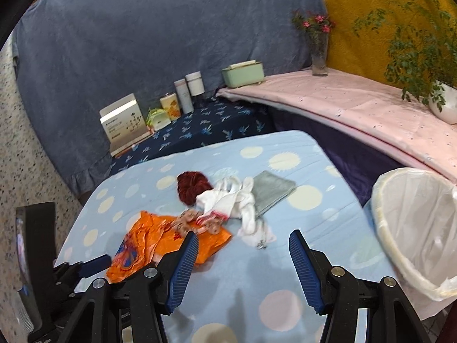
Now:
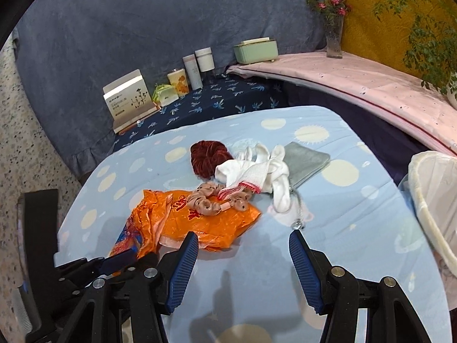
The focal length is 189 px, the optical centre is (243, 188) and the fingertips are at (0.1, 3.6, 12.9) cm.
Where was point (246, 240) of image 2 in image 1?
[218, 258]
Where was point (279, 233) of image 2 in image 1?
[246, 252]
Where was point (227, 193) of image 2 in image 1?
[203, 219]
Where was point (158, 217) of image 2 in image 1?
[154, 241]
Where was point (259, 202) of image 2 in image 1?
[231, 226]
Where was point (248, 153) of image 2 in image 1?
[223, 184]
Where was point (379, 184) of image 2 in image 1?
[341, 207]
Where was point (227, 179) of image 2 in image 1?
[205, 207]
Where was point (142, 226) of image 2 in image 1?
[138, 246]
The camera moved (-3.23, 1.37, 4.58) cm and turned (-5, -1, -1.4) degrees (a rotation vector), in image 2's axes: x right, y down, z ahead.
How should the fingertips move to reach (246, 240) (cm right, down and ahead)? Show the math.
Match in image 1: (218, 258)
Lens distortion: too large to triangulate
Estimated depth ≈ 19.4 cm
Right of the camera ≈ 0.3 cm
Down from the camera ≈ 5.5 cm
From the fingertips = (right, down, depth) - fingertips = (0.3, 5.5, 19.4) - (0.1, 3.6, 12.9) = (0.2, 1.9, 6.5) cm
Would closing now pinch that exact spot? no
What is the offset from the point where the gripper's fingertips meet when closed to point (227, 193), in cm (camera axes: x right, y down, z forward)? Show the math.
Match in image 1: (203, 219)
Lens distortion: small
Without the rotation = (203, 219) rotated by (5, 1, 1.4) degrees = (206, 201)
Shift in x = 206 - 227 = -21 px
Pixels from centre = 206 - 243 = -37 px
Depth = (focal length × move right - pixels from centre × move ahead) / shift = (189 × (-3.23) - (-37) × 4.58) / (-21) = (-610.47 - (-169.46)) / (-21) = -441.01 / (-21) = 21.0 cm
Right of the camera = (x - centre x) × depth / focal length = (227 - 243) × 21.0 / 189 = -1.8 cm
Down from the camera = (y - centre y) × depth / focal length = (193 - 188) × 21.0 / 189 = 0.6 cm
From the fingertips = (right, down, depth) - fingertips = (-1.8, 0.6, 21.0) - (0.1, 3.6, 12.9) = (-1.9, -3.0, 8.1) cm
Would closing now pinch that exact spot? no
